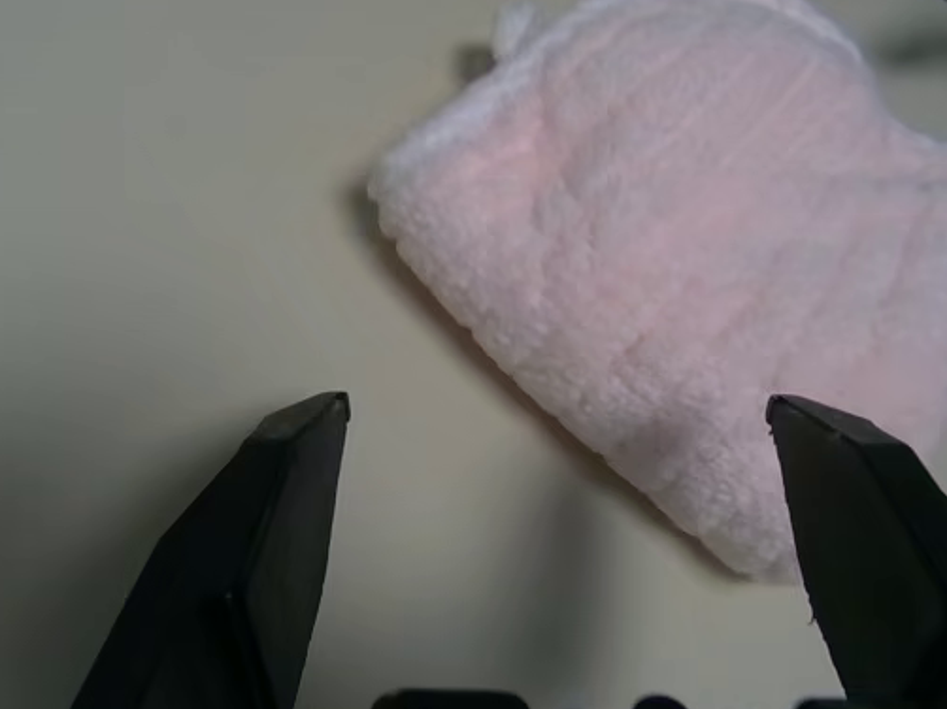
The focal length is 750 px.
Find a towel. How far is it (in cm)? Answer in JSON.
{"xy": [714, 287], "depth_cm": 17.1}
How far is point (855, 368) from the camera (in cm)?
17.5
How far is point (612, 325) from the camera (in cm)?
16.2
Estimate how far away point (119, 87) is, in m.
0.171
